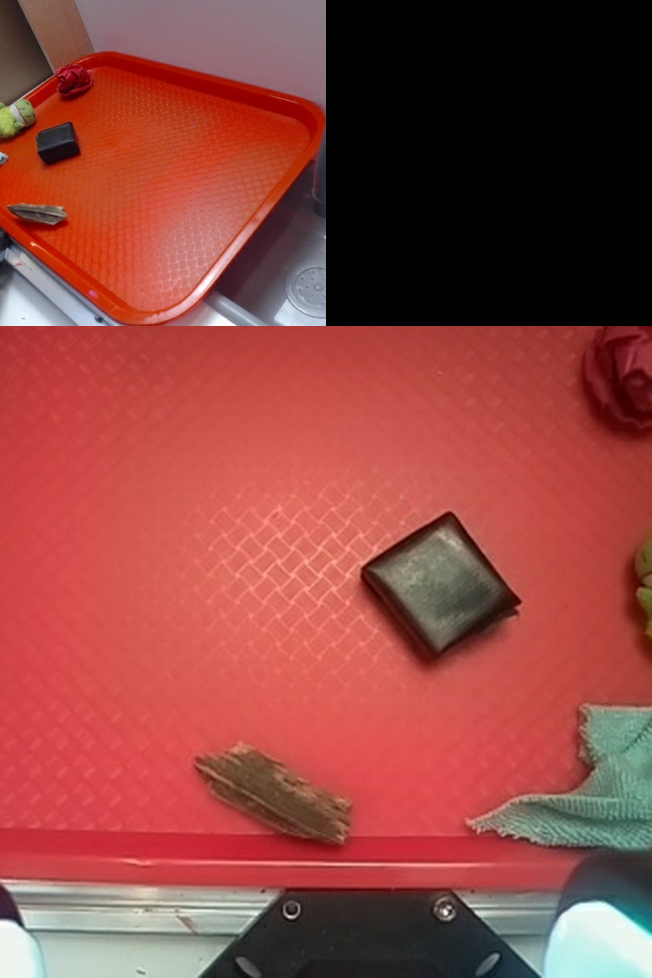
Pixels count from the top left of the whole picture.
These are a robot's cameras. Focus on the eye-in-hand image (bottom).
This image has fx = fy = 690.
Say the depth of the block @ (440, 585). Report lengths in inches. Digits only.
10.9
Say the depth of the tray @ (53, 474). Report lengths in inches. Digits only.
12.4
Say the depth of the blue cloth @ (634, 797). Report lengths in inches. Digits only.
10.9
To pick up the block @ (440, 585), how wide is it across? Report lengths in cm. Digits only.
4.5
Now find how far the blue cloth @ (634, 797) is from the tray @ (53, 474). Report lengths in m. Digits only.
0.289
